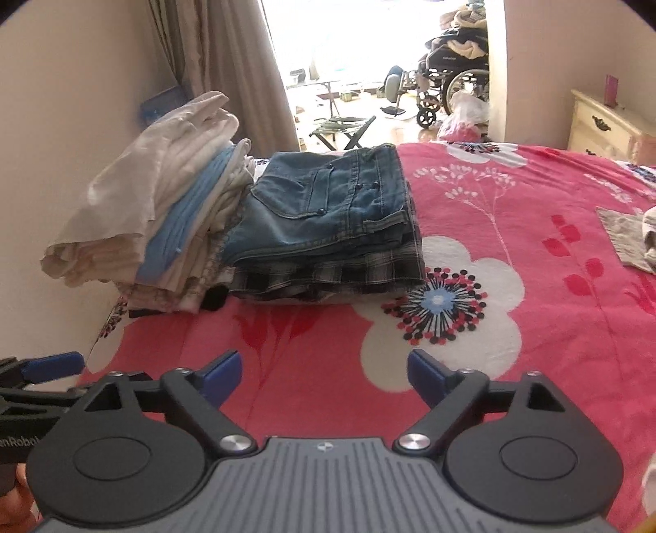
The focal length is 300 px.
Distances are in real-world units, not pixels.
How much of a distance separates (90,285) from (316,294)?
1.162 m

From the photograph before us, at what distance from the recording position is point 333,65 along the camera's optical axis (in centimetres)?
182.1

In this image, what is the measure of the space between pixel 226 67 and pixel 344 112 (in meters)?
1.239

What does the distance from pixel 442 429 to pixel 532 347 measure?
12.57 inches

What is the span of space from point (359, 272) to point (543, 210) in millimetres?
388

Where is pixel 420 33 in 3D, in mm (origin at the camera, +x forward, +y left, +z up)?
(1641, -708, 1860)

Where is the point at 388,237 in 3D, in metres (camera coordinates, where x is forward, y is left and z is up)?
(0.348, -0.073, 0.052)

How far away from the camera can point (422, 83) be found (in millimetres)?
1655

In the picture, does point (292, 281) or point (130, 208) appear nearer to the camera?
point (130, 208)

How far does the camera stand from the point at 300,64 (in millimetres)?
1654

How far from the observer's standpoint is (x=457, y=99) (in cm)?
146.9

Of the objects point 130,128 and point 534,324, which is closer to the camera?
point 534,324

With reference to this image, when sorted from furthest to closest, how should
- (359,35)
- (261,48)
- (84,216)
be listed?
(359,35)
(261,48)
(84,216)

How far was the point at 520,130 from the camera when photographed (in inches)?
48.82

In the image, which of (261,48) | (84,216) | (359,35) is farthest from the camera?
(359,35)

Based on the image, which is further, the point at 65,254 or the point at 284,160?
the point at 284,160

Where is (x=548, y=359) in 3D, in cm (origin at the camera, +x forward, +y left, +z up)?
(27.7, -25.7, -8.9)

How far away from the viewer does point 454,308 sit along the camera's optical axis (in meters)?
0.355

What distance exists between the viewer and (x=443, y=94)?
159.9 cm

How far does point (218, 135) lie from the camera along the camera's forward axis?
43.2cm

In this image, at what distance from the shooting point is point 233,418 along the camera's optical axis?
1.017ft

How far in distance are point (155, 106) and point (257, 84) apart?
0.515 meters

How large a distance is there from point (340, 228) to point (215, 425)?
0.311m
